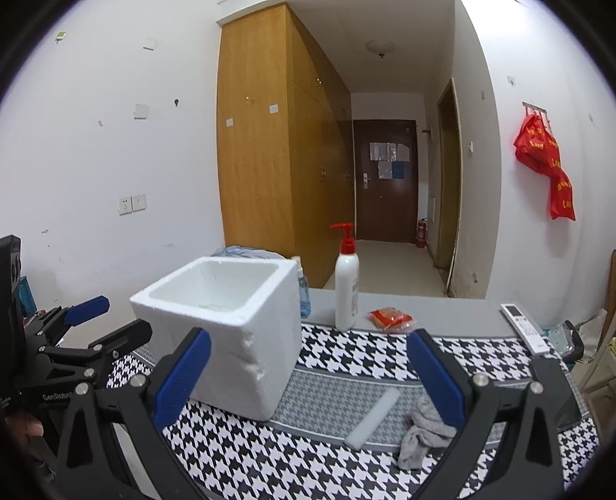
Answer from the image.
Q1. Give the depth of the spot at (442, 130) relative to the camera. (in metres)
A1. 2.042 m.

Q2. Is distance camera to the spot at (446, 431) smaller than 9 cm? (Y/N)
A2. N.

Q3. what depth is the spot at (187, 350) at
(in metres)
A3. 0.086 m.

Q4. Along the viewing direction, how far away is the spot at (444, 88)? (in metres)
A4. 1.635 m.

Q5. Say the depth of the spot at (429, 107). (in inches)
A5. 98.5 in.

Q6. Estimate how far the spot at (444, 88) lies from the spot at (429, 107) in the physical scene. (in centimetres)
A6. 100.8 cm.

